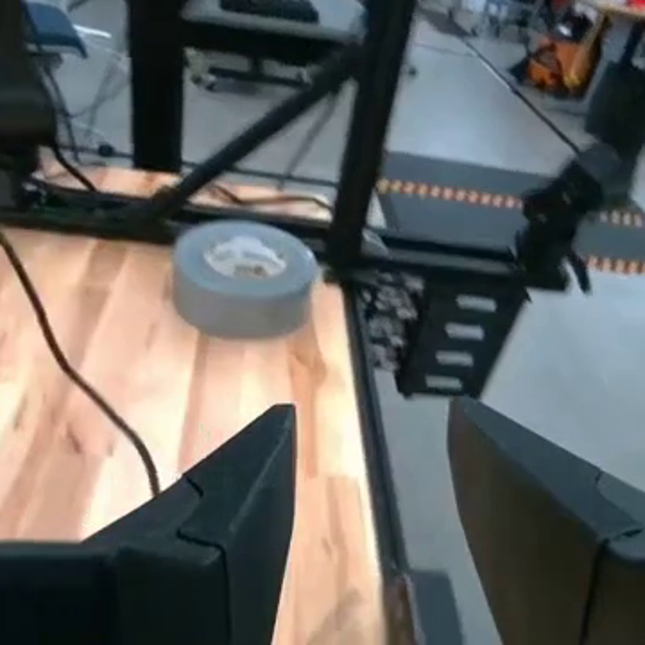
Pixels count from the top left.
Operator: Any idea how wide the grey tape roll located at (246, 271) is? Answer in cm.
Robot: About 12.9 centimeters across.
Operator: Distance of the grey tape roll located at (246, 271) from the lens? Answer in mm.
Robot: Somewhere near 550 millimeters.
